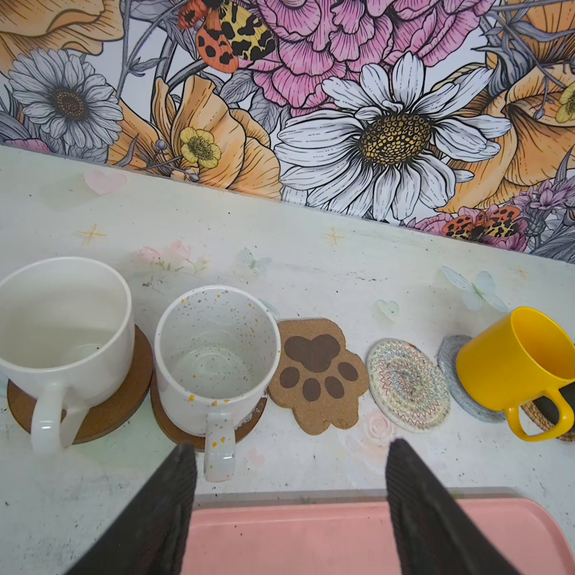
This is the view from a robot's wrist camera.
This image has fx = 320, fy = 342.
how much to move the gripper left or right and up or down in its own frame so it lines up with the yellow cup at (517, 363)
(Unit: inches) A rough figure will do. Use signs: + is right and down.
[9, 5]

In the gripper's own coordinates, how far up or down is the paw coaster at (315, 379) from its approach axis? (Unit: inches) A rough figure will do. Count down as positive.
6

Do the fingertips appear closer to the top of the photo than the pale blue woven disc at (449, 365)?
no

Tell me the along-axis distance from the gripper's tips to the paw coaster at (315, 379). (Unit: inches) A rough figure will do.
8

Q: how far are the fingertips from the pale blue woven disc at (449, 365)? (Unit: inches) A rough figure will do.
15

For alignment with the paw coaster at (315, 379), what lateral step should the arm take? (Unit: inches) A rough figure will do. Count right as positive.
1

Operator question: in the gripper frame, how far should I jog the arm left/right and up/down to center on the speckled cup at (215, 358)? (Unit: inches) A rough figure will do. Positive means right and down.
[-3, 5]

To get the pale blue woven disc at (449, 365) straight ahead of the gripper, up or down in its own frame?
down

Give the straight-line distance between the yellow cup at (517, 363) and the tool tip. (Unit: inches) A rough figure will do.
13

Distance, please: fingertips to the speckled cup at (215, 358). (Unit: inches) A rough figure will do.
9

